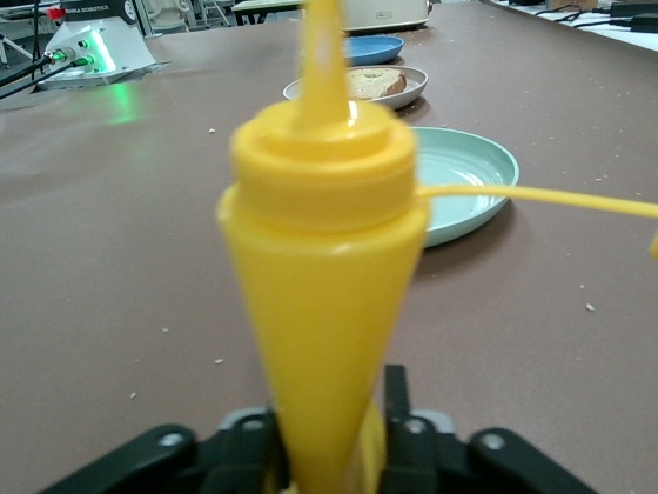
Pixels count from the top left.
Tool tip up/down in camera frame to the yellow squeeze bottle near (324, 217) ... up
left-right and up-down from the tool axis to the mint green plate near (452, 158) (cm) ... 8 right; 9 up
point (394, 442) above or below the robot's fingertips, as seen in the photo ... below
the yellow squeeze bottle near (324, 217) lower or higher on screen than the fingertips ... higher
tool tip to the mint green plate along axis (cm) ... 26
